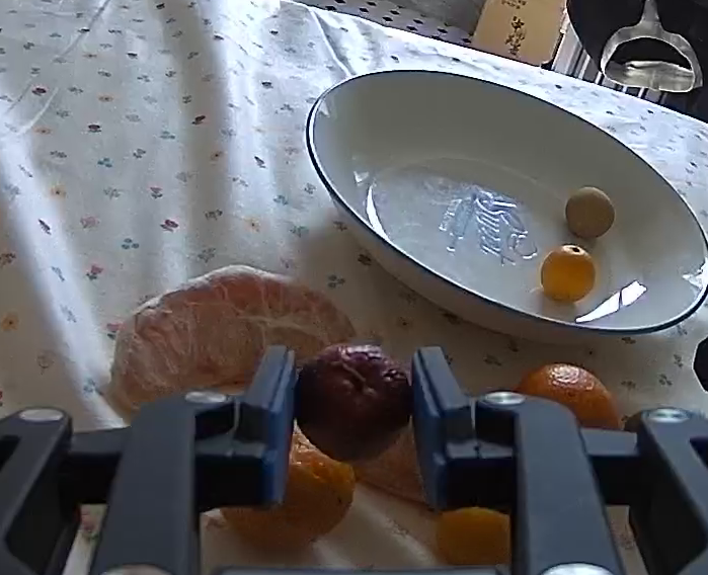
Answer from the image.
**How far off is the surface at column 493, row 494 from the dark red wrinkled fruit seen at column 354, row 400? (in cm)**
around 3.8 cm

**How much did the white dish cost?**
The photo can't show what the dish cost.

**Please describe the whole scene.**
A gripper holds a round, dark red fruit above a table covered with a white cloth patterned with small flowers. Orange fruits and a large peeled citrus lie on the cloth below it. Behind them, a white oval dish with a dark rim holds two small round items, one orange-yellow and one tan.

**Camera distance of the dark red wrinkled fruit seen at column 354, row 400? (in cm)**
around 13.2 cm

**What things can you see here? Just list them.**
Gripper, several fruits, peeled citrus, white dish, floral tablecloth, metal-handled object

